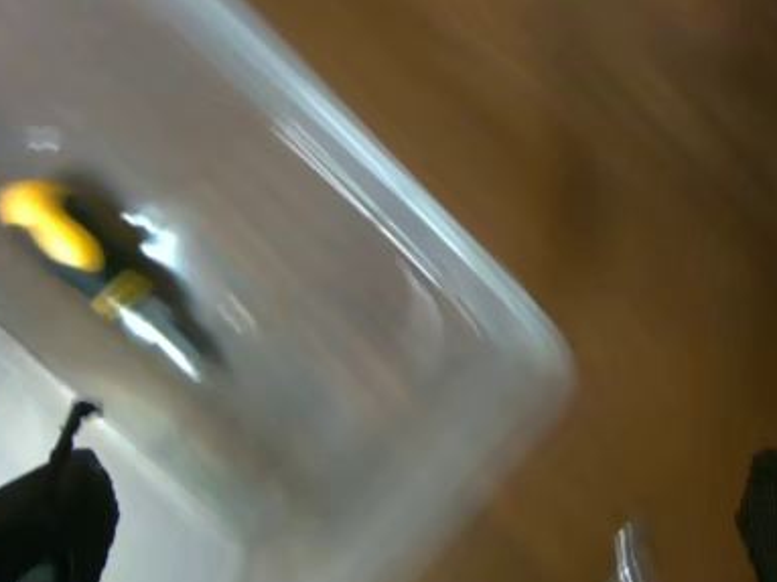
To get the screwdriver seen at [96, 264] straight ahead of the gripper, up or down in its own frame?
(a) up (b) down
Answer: b
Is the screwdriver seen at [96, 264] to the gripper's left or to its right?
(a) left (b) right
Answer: a
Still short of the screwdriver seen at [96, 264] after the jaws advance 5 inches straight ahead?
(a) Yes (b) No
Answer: a
